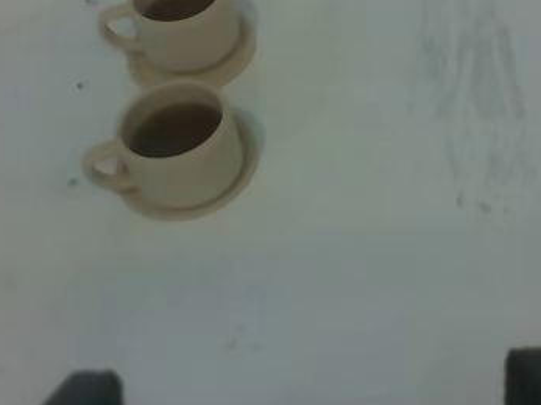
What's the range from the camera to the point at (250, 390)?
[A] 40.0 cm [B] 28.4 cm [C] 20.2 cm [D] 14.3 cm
A
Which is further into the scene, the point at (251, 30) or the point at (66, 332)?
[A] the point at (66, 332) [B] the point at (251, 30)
B
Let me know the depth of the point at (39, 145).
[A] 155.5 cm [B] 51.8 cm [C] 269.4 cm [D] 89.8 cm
B
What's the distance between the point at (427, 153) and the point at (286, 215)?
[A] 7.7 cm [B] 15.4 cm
A
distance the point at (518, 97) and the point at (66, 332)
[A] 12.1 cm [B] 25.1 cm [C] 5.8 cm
B
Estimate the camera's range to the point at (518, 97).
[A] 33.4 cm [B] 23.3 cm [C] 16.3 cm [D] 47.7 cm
D
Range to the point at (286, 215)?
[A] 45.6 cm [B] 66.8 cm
A
